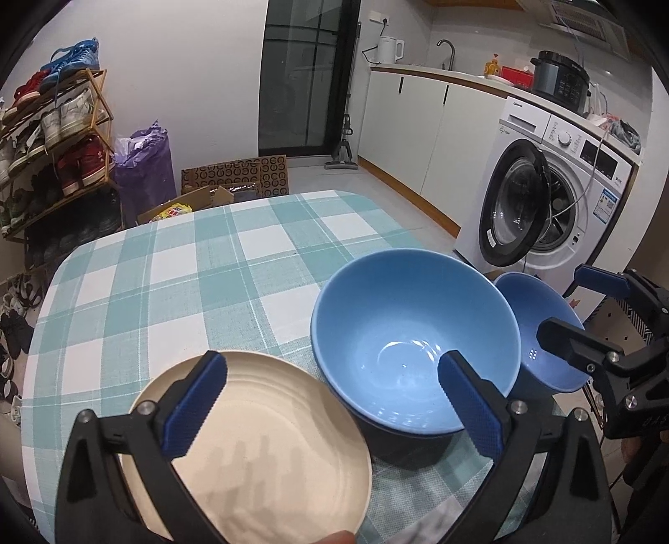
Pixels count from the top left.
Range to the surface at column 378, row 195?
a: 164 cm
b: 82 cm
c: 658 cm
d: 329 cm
a

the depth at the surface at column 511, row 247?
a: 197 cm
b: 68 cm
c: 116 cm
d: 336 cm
b

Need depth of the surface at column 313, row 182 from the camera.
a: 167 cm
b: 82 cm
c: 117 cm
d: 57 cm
a

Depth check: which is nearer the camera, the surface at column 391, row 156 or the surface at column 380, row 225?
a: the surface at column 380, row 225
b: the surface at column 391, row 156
a

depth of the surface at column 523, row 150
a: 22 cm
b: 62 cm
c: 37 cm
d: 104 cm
b

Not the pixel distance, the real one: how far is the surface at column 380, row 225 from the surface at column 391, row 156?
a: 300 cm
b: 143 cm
b

